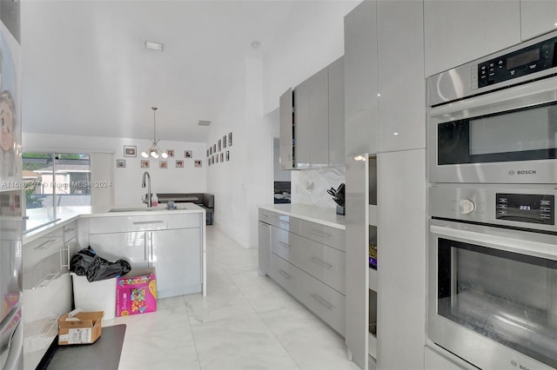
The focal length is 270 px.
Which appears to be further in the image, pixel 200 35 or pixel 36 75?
pixel 36 75

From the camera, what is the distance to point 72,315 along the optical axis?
6.43 ft

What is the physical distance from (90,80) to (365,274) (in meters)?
5.81

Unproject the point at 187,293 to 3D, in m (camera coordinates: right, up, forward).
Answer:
(-0.93, -1.10, 2.72)

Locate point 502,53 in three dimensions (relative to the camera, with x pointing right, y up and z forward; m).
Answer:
(0.78, 0.46, 0.93)

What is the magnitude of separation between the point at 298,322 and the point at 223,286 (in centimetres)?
110

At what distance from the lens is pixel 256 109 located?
4.56 m

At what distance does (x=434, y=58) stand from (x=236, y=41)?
362cm

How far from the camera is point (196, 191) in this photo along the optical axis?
9.00 meters

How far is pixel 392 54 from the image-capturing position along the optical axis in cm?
136

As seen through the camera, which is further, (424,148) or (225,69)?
(225,69)

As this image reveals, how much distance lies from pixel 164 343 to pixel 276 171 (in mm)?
5209

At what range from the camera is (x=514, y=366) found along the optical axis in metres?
0.92

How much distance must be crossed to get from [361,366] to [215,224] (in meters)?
6.08

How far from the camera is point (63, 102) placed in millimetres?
5703

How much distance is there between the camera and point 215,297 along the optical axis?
265 cm

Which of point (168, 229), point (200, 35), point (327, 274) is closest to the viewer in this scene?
point (327, 274)

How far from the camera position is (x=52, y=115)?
20.4 feet

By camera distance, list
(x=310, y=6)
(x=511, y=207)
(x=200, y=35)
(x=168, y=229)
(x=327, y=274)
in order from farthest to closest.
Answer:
(x=200, y=35) → (x=310, y=6) → (x=168, y=229) → (x=327, y=274) → (x=511, y=207)

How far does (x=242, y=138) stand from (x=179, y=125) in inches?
138

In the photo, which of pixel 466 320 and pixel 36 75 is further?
pixel 36 75

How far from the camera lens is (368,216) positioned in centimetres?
153

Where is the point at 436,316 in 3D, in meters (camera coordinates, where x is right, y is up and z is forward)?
(0.69, -0.58, 1.17)
